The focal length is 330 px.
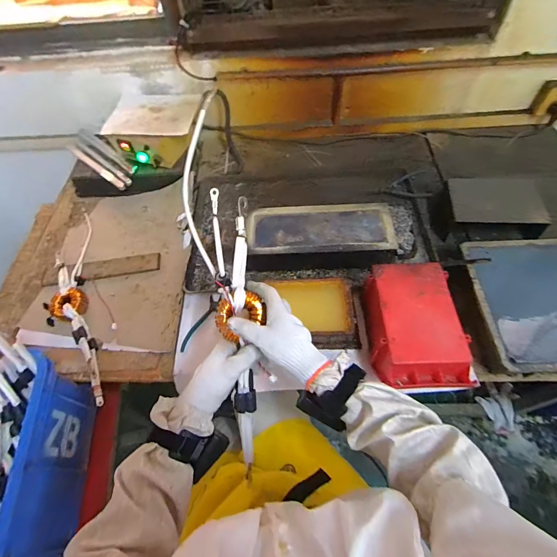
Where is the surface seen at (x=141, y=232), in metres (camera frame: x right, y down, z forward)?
(-0.392, -0.131, 0.945)

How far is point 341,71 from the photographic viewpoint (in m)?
0.994

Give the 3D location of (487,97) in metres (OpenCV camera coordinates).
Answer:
(0.674, -0.582, 1.067)

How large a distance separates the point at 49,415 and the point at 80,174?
30.62 inches

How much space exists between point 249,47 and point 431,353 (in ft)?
3.086

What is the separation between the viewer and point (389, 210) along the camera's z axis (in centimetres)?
80.1

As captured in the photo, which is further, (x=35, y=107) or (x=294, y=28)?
(x=35, y=107)

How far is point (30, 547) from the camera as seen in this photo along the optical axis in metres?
0.516

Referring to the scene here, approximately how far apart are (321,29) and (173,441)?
1.042 meters

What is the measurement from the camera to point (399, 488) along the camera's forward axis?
0.374 m

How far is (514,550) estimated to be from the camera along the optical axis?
234mm

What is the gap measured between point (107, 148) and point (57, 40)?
0.340 meters

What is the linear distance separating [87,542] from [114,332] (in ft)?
1.638

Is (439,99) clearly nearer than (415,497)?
No

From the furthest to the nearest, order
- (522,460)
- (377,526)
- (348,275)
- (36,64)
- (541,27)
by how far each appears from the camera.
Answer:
(522,460)
(36,64)
(541,27)
(348,275)
(377,526)

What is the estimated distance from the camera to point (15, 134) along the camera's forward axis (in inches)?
45.88

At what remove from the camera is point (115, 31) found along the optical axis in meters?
0.993

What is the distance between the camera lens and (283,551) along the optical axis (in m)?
0.275

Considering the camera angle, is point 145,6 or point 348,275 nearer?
point 348,275

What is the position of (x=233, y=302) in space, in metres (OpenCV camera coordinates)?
(-0.067, 0.036, 0.493)

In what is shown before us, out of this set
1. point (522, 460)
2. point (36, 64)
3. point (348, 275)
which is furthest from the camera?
point (522, 460)

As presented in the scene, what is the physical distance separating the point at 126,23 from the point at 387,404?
122.1 cm

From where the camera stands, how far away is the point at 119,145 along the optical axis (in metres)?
1.003
